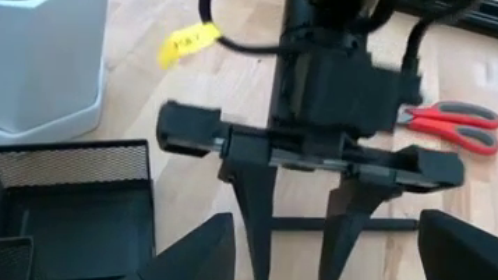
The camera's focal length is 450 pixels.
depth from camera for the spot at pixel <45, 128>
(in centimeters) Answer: 36.0 centimeters
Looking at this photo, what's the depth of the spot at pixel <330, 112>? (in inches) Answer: 8.4 inches
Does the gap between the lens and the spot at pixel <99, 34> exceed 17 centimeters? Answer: yes
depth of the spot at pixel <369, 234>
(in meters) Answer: 0.350 meters
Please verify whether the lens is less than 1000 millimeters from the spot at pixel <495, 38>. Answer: yes
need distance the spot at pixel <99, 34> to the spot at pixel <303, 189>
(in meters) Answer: 0.199 meters
